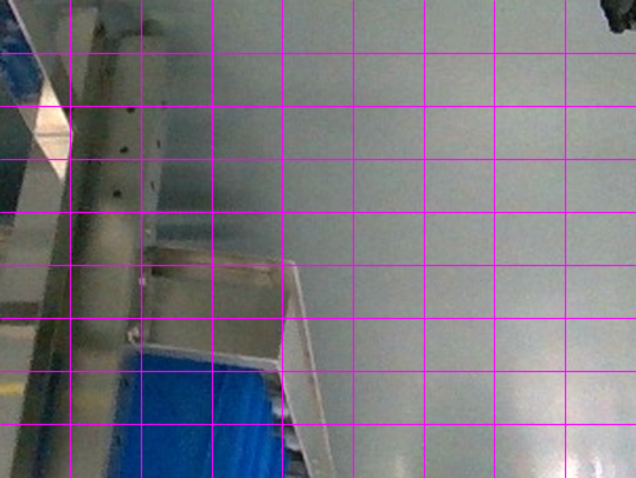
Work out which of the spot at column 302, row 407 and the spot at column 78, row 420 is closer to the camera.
The spot at column 78, row 420
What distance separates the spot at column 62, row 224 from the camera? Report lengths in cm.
73.1 centimeters
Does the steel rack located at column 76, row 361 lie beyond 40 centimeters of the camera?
Yes
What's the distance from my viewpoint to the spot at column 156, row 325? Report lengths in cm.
79.4 centimeters
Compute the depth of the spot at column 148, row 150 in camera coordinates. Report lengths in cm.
82.3 centimeters
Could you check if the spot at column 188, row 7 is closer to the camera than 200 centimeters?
Yes
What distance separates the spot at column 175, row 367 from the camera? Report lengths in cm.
82.1 centimeters
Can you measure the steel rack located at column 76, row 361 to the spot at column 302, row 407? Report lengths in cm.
33.2 centimeters
